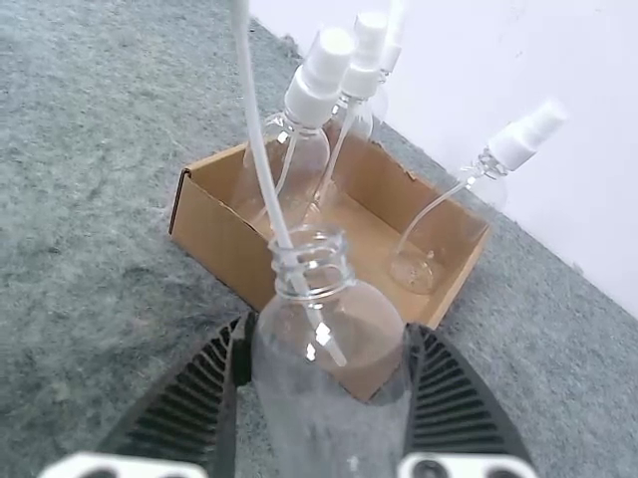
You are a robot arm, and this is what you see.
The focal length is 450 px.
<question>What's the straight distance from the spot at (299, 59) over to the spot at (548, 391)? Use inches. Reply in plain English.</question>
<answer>The spot at (299, 59) and the spot at (548, 391) sit about 17.2 inches from each other.</answer>
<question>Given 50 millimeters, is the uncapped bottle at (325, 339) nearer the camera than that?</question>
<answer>No</answer>
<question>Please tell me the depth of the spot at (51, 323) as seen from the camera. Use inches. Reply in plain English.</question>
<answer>Looking through the camera, the spot at (51, 323) is about 8.1 inches away.</answer>
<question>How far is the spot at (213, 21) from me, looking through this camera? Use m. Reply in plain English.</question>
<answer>The estimated depth of the spot at (213, 21) from the camera is 0.517 meters.</answer>
